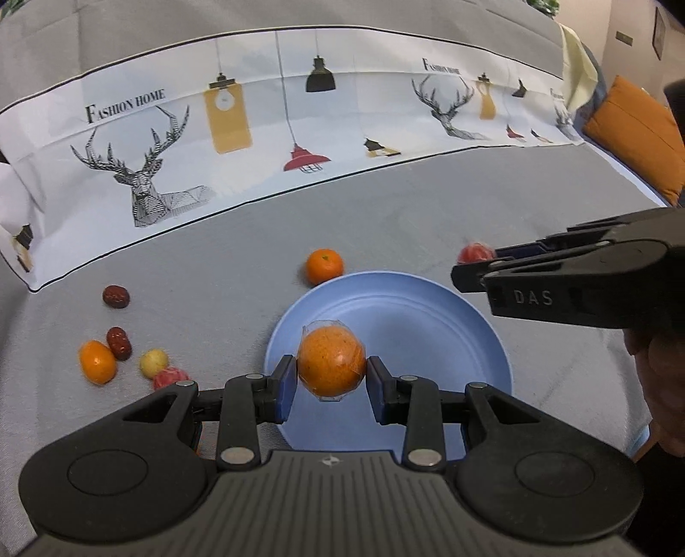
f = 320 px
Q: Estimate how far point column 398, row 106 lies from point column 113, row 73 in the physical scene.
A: Roughly 51.9 centimeters in a straight line.
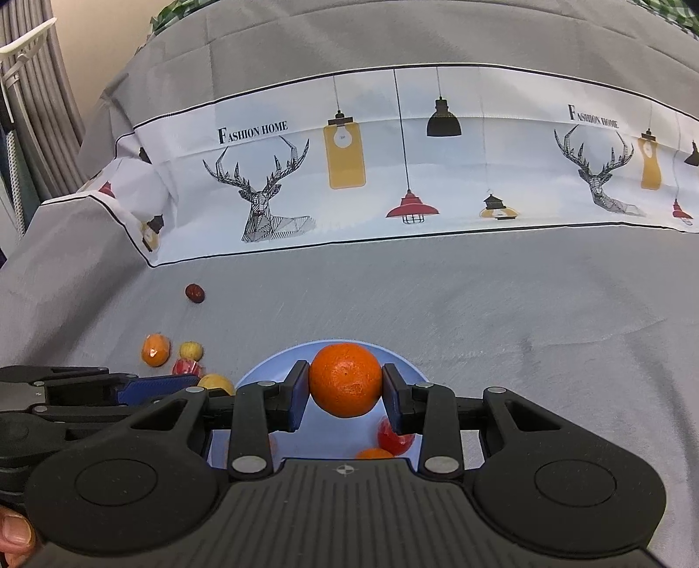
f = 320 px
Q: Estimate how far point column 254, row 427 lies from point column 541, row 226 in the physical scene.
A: Roughly 49.1 centimeters in a straight line.
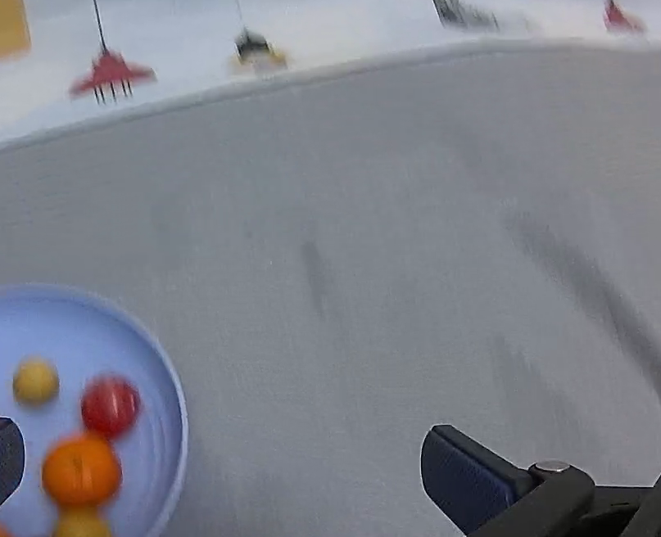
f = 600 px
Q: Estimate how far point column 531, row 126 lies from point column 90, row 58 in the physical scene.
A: Roughly 40.2 centimeters in a straight line.
